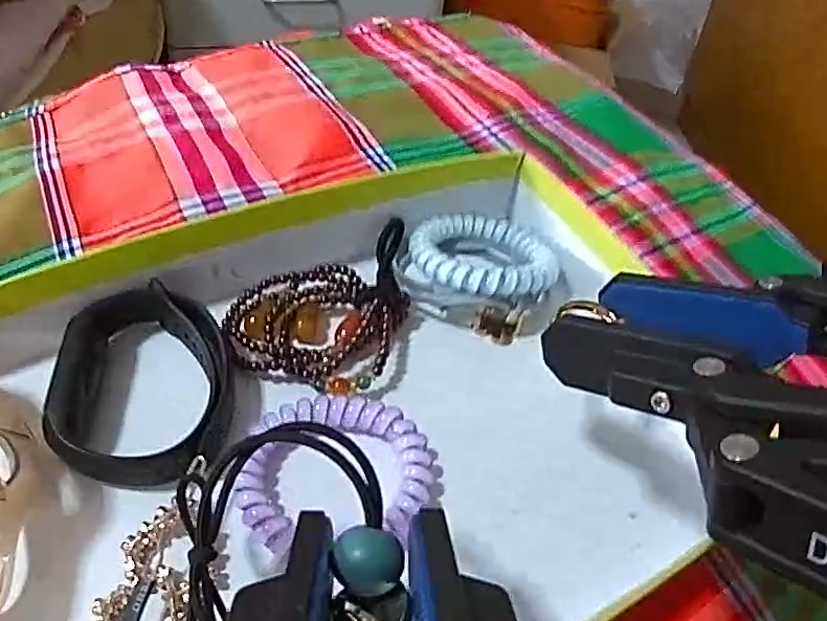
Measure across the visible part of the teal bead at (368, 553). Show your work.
Real span ≈ 1.2 cm
Opposite edges: (368, 527), (368, 596)
Span in the image = 596 − 527 = 69 px
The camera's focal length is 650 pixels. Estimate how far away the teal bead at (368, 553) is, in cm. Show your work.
Distance from the camera = focal length × real span ÷ span in the image = 650 × 1.2 ÷ 69 = 11.3 cm
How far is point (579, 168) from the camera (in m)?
0.277
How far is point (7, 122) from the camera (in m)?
0.276
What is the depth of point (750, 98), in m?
0.992
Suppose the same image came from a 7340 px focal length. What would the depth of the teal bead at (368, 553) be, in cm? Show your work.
Distance from the camera = focal length × real span ÷ span in the image = 7340 × 1.2 ÷ 69 = 127.7 cm
